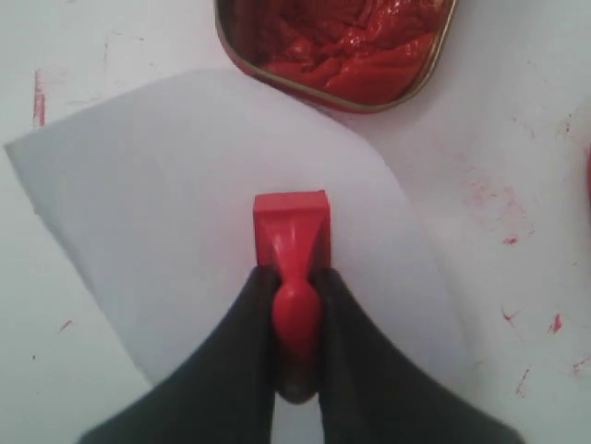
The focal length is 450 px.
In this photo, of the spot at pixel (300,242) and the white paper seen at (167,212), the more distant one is the white paper seen at (167,212).
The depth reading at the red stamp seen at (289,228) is 11.2 cm.
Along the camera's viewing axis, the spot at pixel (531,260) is 19.9 cm out.
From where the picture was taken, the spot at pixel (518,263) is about 19.8 cm away.
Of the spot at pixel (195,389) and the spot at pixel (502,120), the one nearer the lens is the spot at pixel (195,389).
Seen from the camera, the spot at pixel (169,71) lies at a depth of 17.5 cm.
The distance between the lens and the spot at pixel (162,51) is 17.5 cm.
